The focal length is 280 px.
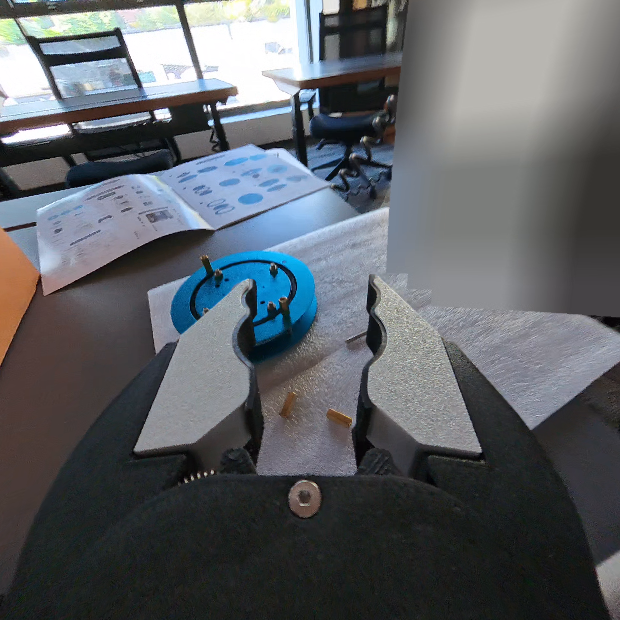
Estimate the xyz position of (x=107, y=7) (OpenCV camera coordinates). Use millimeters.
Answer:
(-1659, -2477, 2248)

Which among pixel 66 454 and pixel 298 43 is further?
pixel 298 43

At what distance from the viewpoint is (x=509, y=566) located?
0.043m

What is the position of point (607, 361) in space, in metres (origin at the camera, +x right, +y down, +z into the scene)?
(0.199, 0.034, 0.185)

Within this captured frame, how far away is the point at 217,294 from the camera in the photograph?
0.237 meters

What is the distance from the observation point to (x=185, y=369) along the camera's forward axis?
83mm

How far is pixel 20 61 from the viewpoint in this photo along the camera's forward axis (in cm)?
228.3

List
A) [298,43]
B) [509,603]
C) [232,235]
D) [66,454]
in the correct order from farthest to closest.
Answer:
[298,43]
[232,235]
[66,454]
[509,603]

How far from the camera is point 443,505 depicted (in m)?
0.050

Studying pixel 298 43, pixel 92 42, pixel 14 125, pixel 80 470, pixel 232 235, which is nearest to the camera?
pixel 80 470

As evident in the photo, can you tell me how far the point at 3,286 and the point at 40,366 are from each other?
0.103m

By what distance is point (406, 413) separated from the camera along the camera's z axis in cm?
6.9

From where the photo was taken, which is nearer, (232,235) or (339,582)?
(339,582)

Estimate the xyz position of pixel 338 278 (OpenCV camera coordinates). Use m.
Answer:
(0.028, -0.032, 0.276)

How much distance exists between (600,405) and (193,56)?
3.778 metres

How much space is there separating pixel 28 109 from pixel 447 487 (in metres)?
1.791

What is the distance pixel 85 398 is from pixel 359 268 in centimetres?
25.3

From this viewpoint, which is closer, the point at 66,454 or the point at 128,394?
the point at 128,394

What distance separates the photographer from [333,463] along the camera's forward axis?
0.518ft

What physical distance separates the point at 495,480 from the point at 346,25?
2.576 meters

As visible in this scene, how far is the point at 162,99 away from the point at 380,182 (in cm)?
161.6

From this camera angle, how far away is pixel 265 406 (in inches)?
7.36

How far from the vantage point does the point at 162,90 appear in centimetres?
124.4
